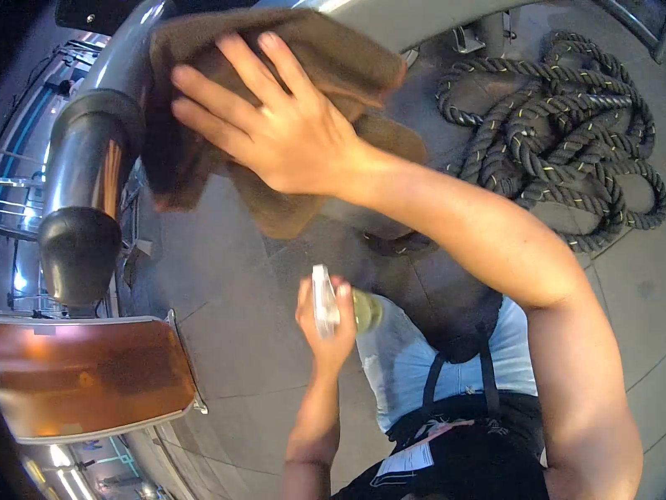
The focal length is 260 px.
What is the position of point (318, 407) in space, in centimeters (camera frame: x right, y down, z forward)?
(-2.7, 23.4, 33.0)

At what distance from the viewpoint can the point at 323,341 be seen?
1.035 ft

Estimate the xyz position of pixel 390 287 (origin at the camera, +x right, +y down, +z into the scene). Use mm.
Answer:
(169, 112, 745)

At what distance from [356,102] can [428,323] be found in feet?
2.072

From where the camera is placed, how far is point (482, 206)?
0.592 feet

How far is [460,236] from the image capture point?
0.636ft

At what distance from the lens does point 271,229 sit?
30.3 cm

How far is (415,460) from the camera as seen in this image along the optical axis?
0.224 metres

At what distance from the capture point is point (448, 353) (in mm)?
602

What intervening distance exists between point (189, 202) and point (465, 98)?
2.686 ft

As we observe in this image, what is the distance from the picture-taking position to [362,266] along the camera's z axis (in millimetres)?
797

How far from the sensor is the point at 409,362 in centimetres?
51.8

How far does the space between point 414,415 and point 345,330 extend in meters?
0.303

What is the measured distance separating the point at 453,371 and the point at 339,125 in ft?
1.656

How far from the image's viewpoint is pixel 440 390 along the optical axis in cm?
42.9

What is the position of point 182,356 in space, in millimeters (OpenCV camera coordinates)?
(-957, 654, 1297)
